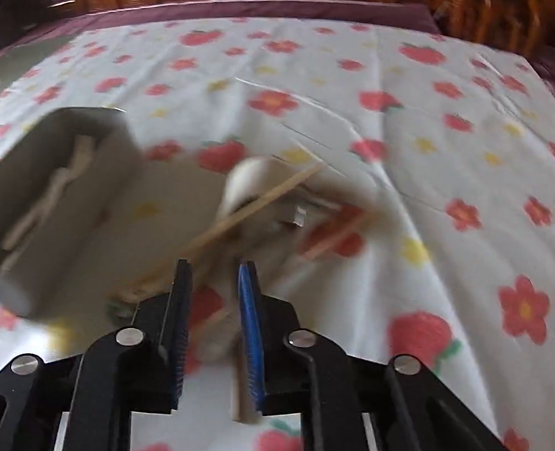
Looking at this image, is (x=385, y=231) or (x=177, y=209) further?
(x=177, y=209)

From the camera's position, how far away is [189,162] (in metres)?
0.313

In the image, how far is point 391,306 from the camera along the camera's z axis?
21.8 cm

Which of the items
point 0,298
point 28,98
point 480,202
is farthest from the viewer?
point 28,98

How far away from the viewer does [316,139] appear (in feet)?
1.078

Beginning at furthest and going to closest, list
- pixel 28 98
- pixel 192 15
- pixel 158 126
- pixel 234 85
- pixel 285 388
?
pixel 192 15, pixel 28 98, pixel 234 85, pixel 158 126, pixel 285 388

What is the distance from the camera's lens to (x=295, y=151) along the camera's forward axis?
12.53 inches

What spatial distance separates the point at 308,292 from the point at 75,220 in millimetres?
185

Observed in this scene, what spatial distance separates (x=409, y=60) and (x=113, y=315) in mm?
495

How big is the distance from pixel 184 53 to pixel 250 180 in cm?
35.3

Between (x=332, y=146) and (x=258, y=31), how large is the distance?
34.3 centimetres

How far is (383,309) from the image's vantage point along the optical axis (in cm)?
21.7

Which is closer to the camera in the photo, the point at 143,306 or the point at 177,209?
the point at 143,306

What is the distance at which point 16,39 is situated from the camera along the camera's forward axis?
1.143 meters

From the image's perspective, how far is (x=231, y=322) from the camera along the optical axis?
0.214 m

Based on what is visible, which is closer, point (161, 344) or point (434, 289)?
point (161, 344)

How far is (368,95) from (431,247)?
0.217 metres

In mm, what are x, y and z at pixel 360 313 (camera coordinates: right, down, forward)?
(56, 58, 217)

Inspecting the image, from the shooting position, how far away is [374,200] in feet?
0.907

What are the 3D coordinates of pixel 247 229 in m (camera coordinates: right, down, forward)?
(-0.022, 0.003, 0.252)

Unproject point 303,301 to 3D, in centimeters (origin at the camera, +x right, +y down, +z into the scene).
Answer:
(1.8, 5.0, 22.4)

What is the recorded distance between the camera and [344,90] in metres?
0.387

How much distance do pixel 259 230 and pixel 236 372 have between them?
104 millimetres
